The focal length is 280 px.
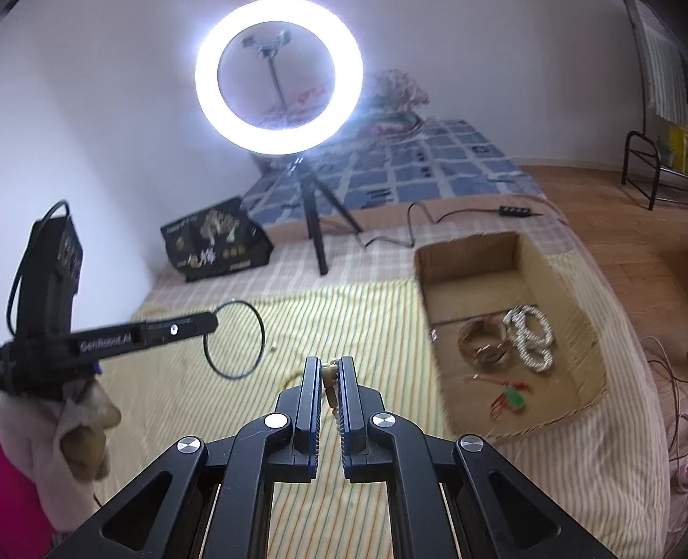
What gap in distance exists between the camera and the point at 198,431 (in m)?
0.302

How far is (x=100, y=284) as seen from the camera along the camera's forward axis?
18.90 inches

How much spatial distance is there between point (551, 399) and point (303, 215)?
0.654 metres

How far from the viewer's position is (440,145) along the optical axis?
0.960 meters

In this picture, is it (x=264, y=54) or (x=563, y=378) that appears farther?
(x=264, y=54)

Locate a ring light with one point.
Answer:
(279, 73)

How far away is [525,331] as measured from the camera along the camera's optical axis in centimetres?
27.5

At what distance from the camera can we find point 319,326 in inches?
15.67

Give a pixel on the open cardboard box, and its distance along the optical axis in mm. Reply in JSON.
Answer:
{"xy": [432, 308], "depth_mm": 363}

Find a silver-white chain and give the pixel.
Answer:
(531,338)

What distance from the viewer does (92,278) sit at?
45.6 centimetres

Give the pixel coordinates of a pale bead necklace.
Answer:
[331,382]

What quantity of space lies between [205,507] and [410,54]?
1.682m

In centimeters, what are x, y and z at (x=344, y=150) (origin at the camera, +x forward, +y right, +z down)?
(112.0, 0.7, -54.7)

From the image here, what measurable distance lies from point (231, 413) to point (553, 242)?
1.874 ft

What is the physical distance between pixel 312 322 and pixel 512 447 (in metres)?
0.309

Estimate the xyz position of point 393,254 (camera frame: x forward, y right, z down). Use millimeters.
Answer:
(484, 85, -43)

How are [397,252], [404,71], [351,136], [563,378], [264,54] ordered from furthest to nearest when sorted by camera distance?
[404,71] > [351,136] > [397,252] > [264,54] > [563,378]

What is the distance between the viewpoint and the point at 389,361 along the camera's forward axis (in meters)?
0.324

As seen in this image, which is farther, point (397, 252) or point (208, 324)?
point (397, 252)

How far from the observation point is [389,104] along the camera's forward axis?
949mm
